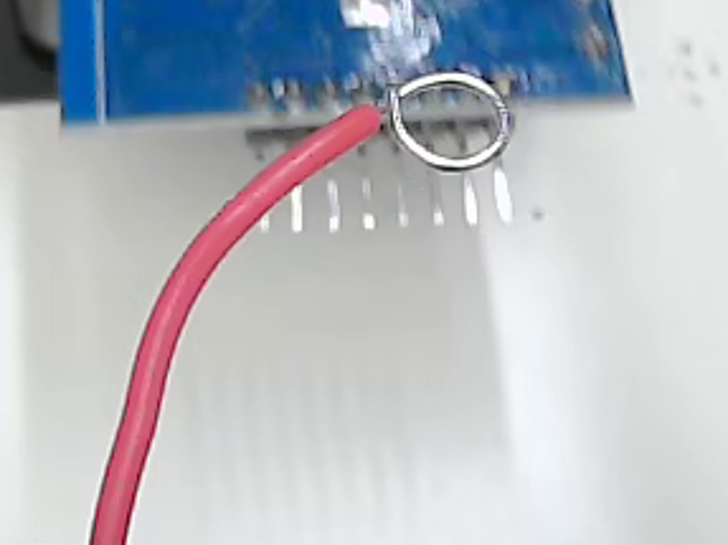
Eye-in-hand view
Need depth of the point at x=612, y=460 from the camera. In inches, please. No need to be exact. 12 inches.
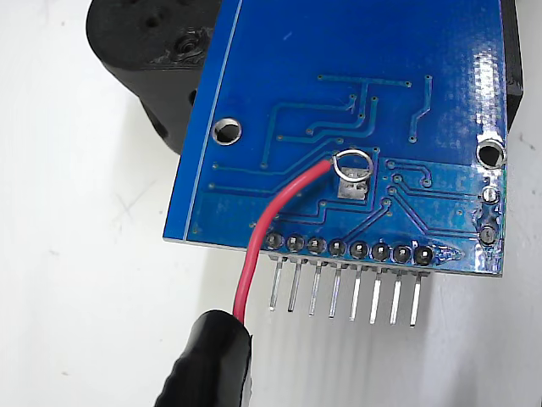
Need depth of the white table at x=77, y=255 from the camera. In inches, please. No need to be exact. 9 inches.
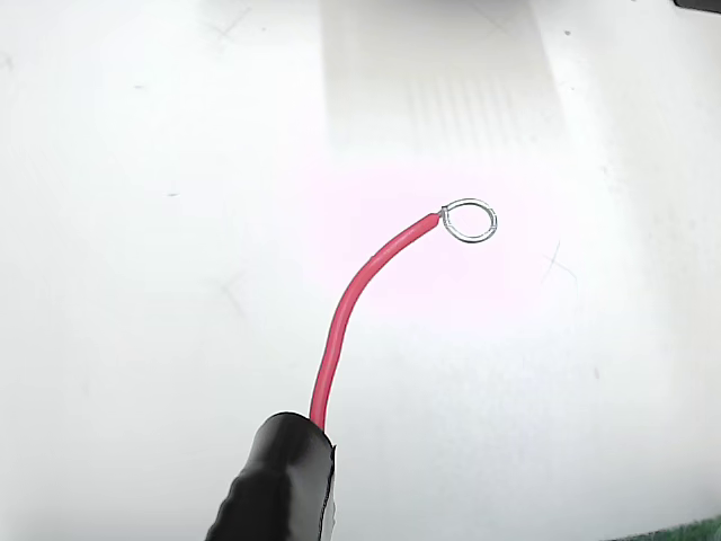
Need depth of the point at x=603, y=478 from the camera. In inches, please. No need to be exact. 9 inches.
